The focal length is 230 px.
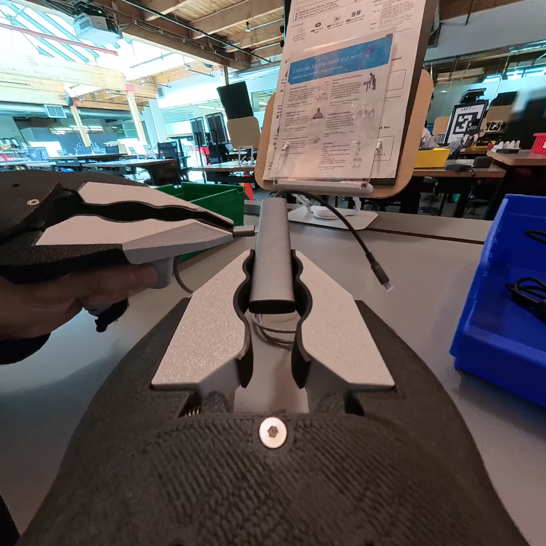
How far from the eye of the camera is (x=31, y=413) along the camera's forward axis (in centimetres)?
18.5

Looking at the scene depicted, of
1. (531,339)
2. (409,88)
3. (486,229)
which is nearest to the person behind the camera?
(531,339)

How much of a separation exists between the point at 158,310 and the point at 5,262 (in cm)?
19.5

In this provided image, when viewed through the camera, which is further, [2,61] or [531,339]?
[2,61]

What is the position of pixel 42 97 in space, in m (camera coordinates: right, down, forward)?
(-4.998, -3.801, 4.967)

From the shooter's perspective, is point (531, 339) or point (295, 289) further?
point (531, 339)

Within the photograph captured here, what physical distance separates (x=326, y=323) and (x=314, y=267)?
0.038 m

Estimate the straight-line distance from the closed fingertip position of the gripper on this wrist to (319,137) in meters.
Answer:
0.449

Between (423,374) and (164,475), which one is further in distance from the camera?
(423,374)

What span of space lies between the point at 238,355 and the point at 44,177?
18.3cm

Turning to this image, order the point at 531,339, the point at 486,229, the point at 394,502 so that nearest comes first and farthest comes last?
the point at 394,502
the point at 531,339
the point at 486,229

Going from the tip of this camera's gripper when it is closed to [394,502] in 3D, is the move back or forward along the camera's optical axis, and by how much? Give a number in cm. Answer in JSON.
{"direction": "back", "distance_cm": 11.2}

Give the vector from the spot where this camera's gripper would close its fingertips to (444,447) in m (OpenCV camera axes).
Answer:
(0.038, 0.053, -0.102)

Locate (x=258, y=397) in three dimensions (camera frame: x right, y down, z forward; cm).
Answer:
(-1.2, 10.3, 18.9)

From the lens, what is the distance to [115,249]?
0.409 ft

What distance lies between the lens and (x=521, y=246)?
1.090 ft

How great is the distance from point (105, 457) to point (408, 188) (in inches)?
75.42

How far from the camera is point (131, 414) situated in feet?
0.184

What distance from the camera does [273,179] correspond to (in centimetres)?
53.1

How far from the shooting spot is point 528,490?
0.133 metres

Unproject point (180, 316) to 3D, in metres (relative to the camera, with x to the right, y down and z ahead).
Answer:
(-0.034, 0.016, 0.084)

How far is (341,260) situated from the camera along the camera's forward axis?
1.301ft

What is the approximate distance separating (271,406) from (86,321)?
257 millimetres

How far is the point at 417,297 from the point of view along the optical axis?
0.970 ft

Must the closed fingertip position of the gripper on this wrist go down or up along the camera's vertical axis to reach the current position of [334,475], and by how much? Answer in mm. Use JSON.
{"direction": "down", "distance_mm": 53}

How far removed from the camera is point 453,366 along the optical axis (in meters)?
0.206

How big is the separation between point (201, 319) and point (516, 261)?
469 millimetres
